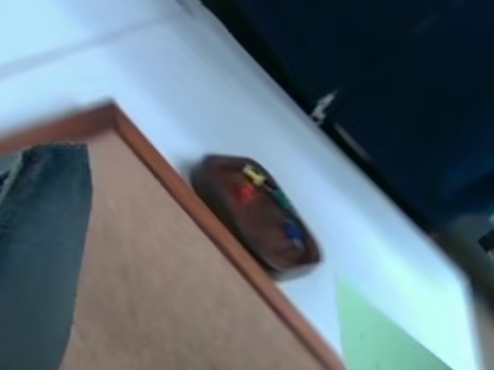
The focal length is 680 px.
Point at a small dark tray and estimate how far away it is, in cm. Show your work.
Pixel: (256, 212)
Edges: (207, 155), (307, 267)
Size in pixels = sqrt((307 - 207)^2 + (267 - 155)^2) = 150 px
True size: about 9.5 cm
Distance = focal length * true size / size in pixels = 680 * 9.5 / 150 = 43.1 cm
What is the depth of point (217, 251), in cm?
36.7
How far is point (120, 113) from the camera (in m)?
0.376
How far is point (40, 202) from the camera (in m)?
0.079
